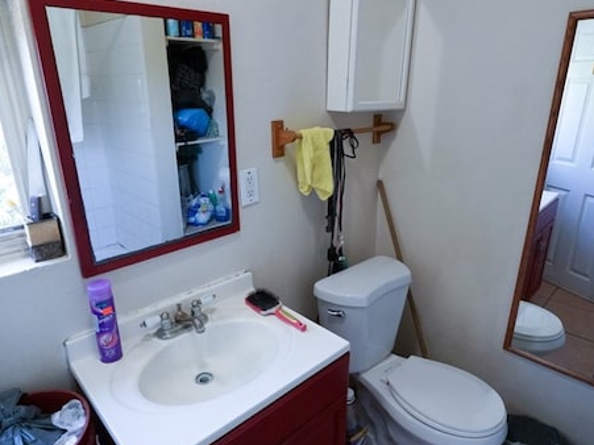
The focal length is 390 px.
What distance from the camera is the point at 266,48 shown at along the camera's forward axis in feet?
4.33

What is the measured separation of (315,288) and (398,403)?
524 mm

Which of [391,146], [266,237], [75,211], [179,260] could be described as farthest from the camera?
[391,146]

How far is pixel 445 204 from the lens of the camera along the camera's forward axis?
5.69ft

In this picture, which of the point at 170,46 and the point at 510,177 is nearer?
the point at 170,46

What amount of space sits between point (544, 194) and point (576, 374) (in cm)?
70

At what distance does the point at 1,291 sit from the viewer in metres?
0.91

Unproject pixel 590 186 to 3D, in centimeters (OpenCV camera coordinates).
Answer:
(104, -13, 143)

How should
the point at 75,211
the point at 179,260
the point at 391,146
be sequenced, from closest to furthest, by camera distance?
1. the point at 75,211
2. the point at 179,260
3. the point at 391,146

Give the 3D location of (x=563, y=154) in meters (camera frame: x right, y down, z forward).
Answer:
(0.94, -0.24, 1.42)

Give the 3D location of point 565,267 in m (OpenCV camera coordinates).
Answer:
(1.02, 0.17, 1.52)

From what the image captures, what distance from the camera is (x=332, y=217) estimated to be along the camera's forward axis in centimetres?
169

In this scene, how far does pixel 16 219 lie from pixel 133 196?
11.6 inches

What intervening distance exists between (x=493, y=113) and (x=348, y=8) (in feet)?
2.18

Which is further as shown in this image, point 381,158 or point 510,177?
point 381,158

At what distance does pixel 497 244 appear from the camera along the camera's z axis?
1621 mm

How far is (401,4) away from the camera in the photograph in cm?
155

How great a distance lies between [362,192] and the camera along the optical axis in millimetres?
1871

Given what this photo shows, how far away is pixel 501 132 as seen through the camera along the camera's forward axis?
59.6 inches

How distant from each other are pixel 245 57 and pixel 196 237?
599mm

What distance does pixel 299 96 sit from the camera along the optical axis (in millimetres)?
1456

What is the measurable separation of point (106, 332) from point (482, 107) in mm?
1508

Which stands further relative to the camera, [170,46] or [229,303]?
[229,303]
